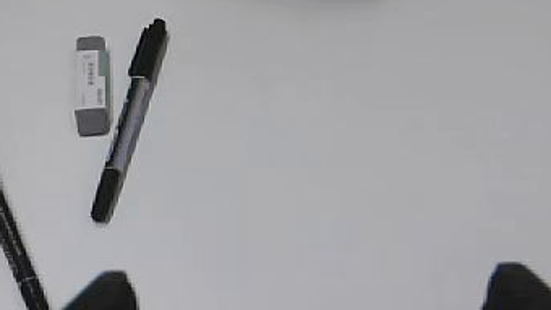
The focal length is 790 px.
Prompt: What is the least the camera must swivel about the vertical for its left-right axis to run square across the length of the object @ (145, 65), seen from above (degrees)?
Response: 4 deg

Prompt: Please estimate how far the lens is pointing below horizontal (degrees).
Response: 52 deg

